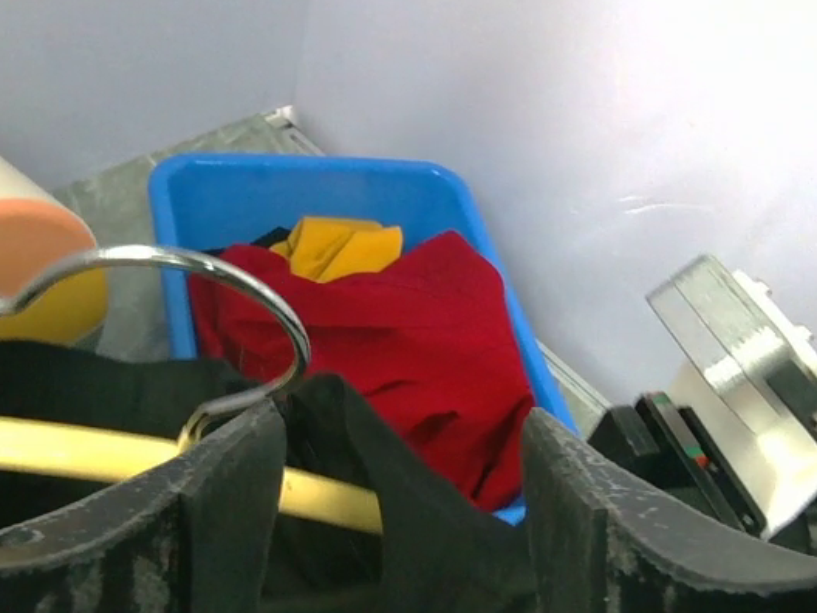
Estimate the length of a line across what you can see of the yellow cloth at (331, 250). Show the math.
Actual span ≈ 12.9 cm
Edges: (271, 246), (399, 255)
Span in pixels = √((399 - 271)² + (255 - 246)²) = 128 px
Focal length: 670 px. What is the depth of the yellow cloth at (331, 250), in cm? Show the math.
Distance from the camera = focal length · actual span / span in pixels = 670 · 12.9 / 128 = 67.5 cm
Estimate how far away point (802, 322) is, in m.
0.604
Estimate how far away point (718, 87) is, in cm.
55.2
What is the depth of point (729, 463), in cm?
21.0
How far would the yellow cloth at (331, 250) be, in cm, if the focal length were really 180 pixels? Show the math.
Distance from the camera = focal length · actual span / span in pixels = 180 · 12.9 / 128 = 18.1 cm
